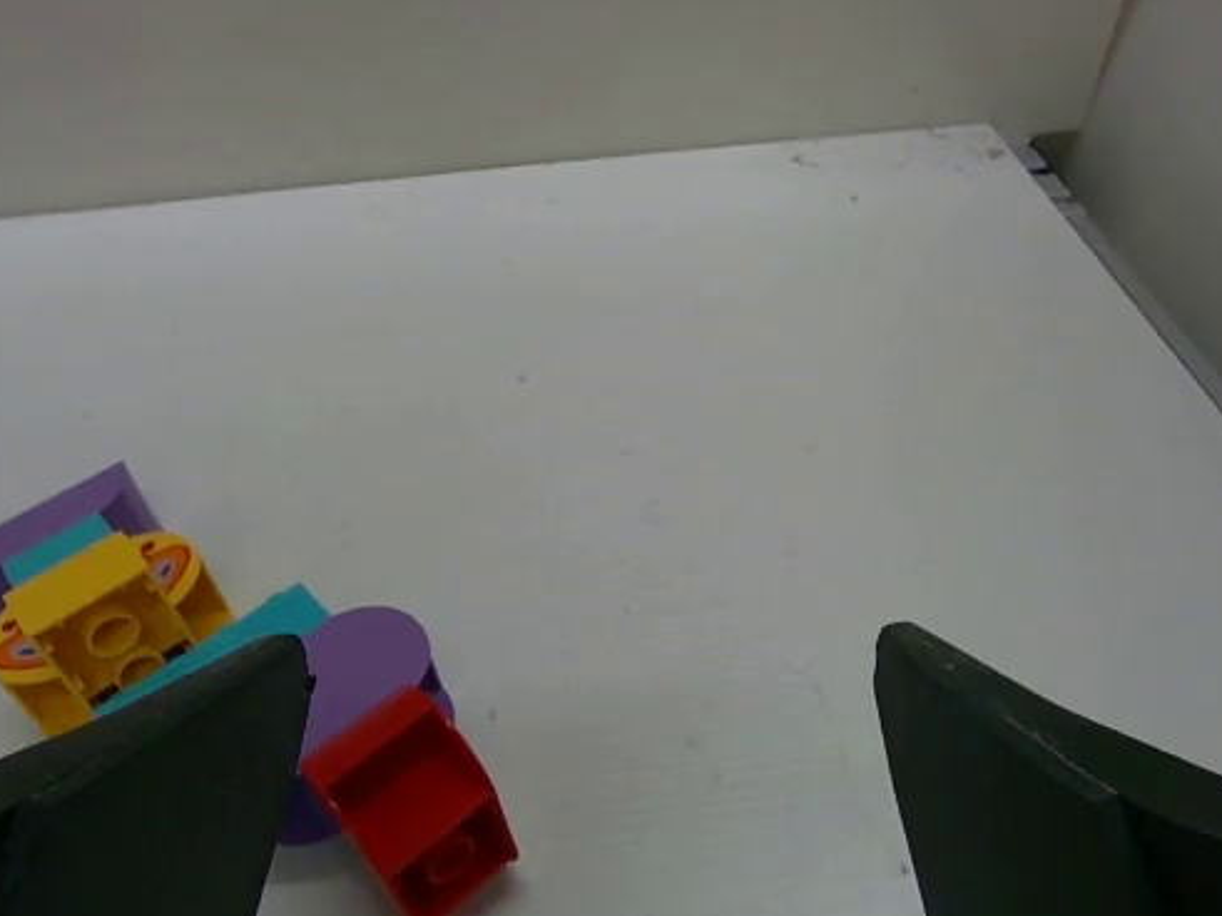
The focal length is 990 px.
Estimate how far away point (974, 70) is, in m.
0.509
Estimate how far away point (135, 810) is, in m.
0.096
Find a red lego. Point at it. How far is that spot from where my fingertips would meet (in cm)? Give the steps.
Where the fingertips would meet: at (589, 650), depth ≈ 14.9 cm
Red lego: at (401, 777), depth ≈ 23.6 cm
Forward = object depth - fingertip depth = 23.6 - 14.9 = 8.7 cm
Right of the fingertips ≈ -4.8 cm
Down from the fingertips ≈ 4.2 cm
Total distance = sqrt(forward^2 + right^2 + down^2) = sqrt(8.7^2 + (-4.8)^2 + 4.2^2) = 10.8 cm
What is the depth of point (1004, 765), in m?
0.100
